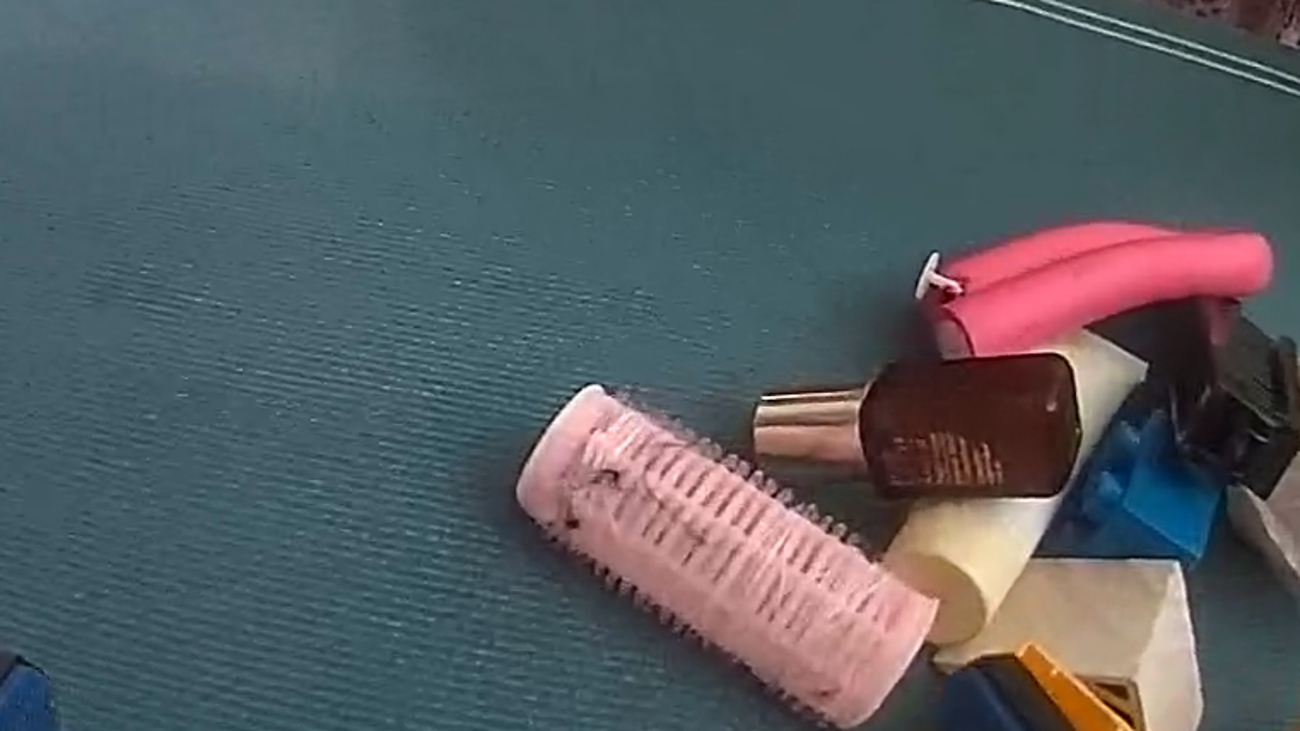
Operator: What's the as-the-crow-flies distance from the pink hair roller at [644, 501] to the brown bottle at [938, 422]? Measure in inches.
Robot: 2.1
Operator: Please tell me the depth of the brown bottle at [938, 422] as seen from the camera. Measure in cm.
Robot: 16.8
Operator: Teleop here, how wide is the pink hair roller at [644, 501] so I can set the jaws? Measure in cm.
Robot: 2.8
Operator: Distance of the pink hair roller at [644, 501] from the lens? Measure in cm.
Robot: 16.5
